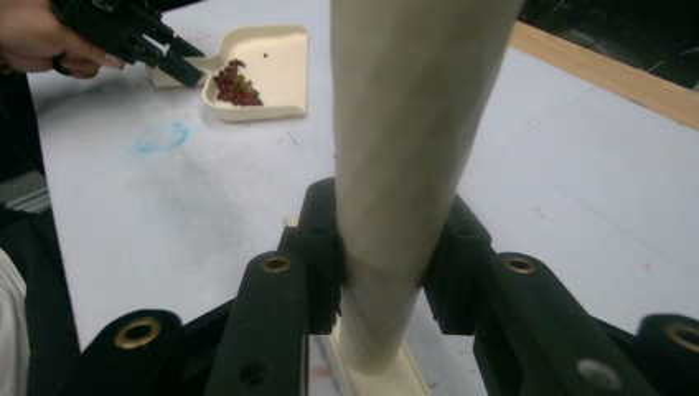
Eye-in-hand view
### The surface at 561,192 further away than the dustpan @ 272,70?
No.

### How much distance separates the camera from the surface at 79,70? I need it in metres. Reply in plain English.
The camera is separated from the surface at 79,70 by 0.372 m.

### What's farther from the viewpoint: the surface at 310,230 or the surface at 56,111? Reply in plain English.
Of the pair the surface at 310,230 and the surface at 56,111, the one farther out is the surface at 56,111.

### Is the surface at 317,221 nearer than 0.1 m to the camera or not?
Yes.

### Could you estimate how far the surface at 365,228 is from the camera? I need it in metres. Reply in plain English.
The surface at 365,228 sits 0.074 m from the camera.

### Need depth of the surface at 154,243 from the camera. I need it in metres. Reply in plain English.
From the lens, the surface at 154,243 is about 0.274 m away.

